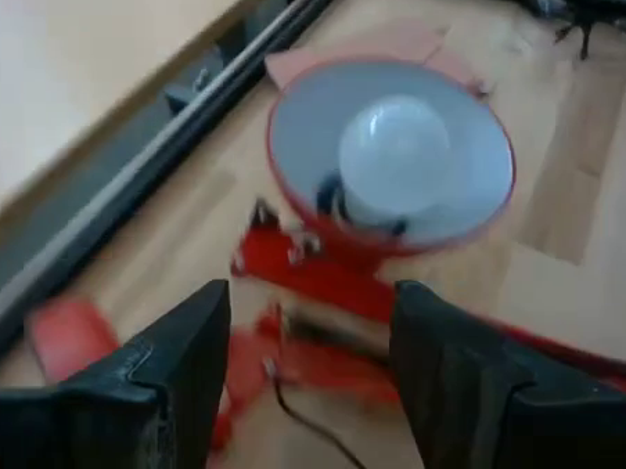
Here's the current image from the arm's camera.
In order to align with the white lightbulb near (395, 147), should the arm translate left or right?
Right, I think.

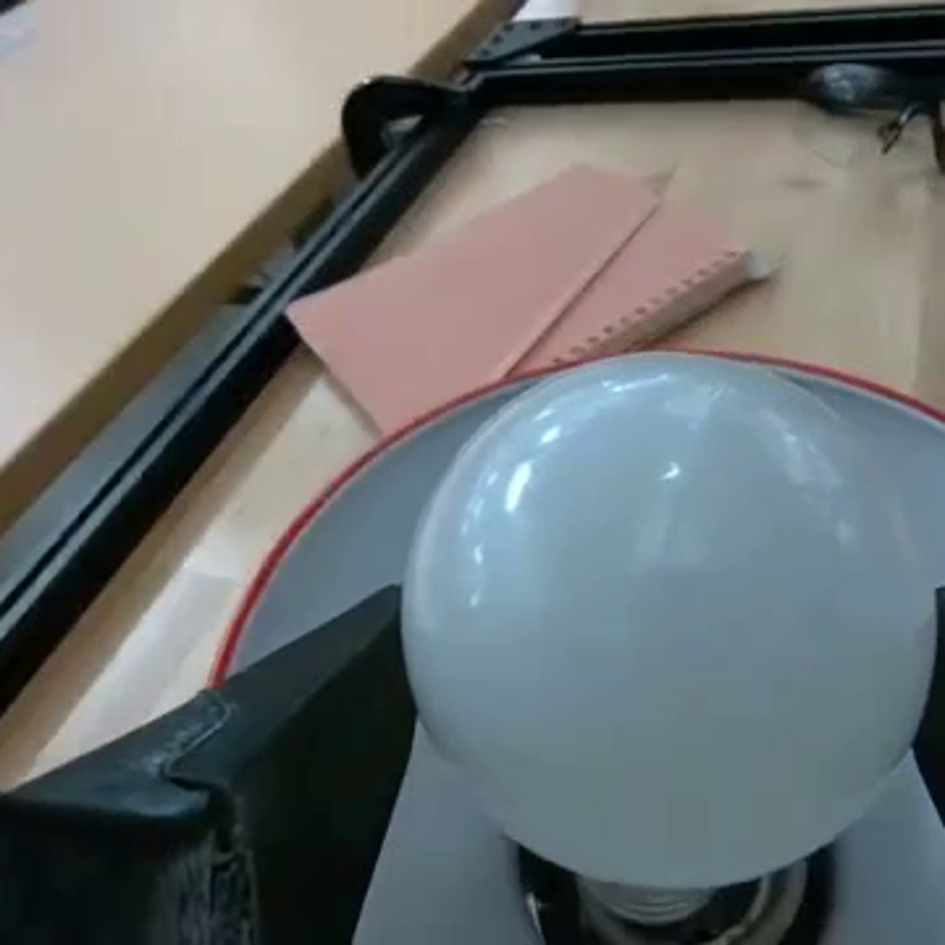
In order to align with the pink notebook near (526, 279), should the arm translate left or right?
Left, I think.

